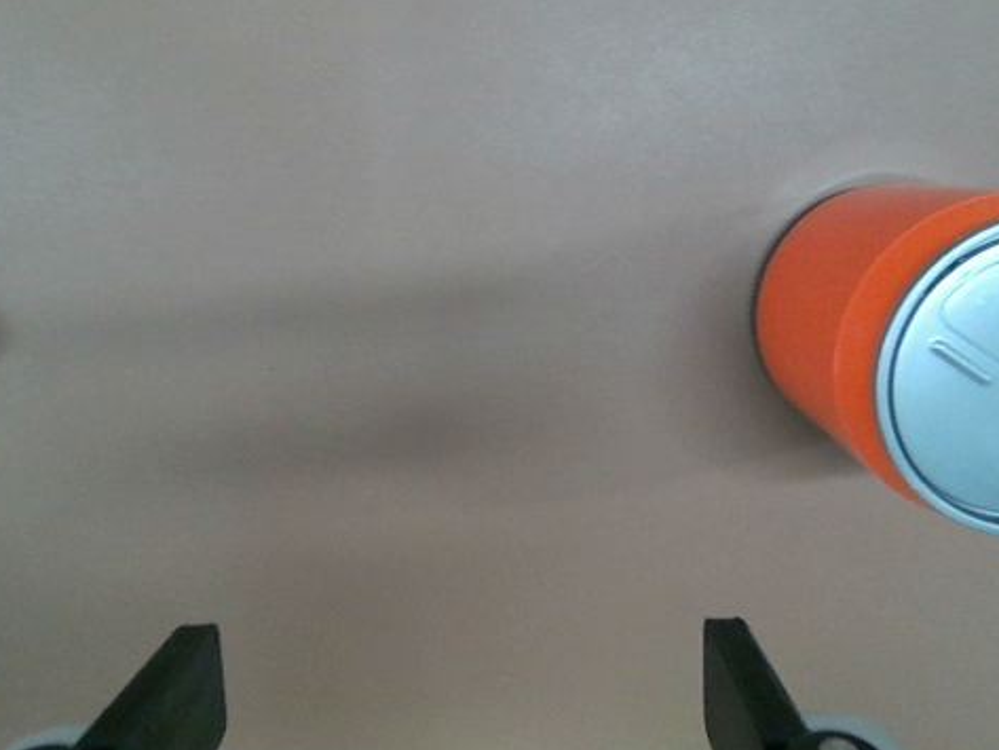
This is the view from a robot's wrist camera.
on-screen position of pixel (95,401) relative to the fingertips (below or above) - above
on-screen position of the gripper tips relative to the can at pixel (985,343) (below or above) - below
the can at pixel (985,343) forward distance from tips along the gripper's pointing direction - 23.4 cm
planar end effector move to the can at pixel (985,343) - right: 24.0 cm / up: 2.9 cm
